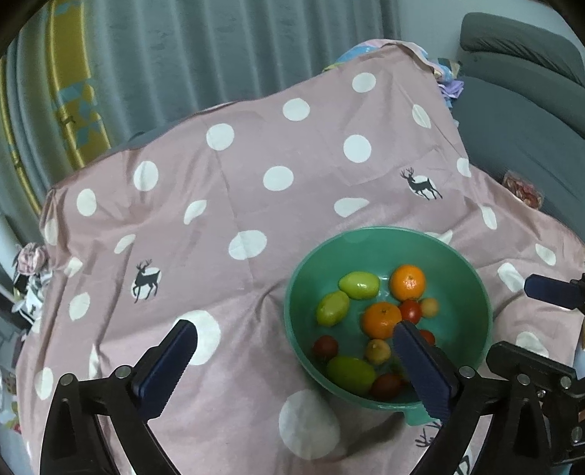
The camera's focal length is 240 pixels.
Euclidean distance the surface at (276, 115) to the surface at (134, 271) - 19 inches
the surface at (225, 194) distance from the surface at (141, 158) - 9 inches
the surface at (134, 271) distance from viewpoint - 15 inches
the surface at (276, 115) observed depth - 21 inches
the surface at (199, 192) distance from viewpoint - 20 inches
